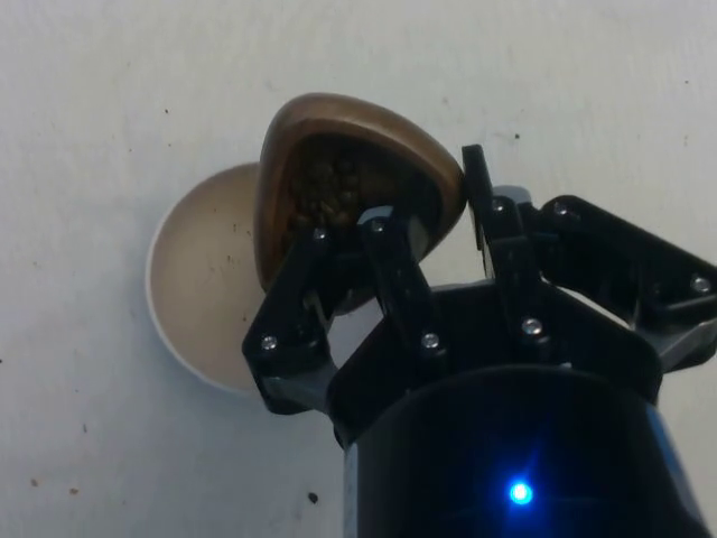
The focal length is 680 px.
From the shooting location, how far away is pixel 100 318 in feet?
1.264

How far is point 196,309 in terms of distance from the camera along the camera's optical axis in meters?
0.375

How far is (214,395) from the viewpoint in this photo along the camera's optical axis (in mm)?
399

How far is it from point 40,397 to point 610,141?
0.360 m

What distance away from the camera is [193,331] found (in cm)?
36.2

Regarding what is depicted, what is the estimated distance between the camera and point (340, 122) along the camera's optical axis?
0.194 meters

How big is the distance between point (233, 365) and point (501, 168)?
0.625 ft

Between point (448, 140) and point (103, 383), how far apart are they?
242 millimetres

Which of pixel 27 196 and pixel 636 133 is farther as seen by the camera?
pixel 636 133

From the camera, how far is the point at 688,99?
1.335 feet

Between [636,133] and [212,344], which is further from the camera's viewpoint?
[636,133]

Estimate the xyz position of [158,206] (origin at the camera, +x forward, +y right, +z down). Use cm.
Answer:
(38.1, -11.3, -4.1)

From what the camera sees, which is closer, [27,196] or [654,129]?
[27,196]

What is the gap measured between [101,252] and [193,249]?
0.178ft

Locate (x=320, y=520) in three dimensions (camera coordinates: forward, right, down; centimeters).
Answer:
(41.7, -2.4, 14.6)

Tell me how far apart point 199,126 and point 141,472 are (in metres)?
0.202

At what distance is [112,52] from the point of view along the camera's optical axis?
36.7 cm

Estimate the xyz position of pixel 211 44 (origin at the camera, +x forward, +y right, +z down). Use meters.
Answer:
(0.373, -0.081, -0.129)

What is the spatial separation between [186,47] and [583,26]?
22.4 cm

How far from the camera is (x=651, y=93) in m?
0.404

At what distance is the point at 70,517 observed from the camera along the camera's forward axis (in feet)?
1.308
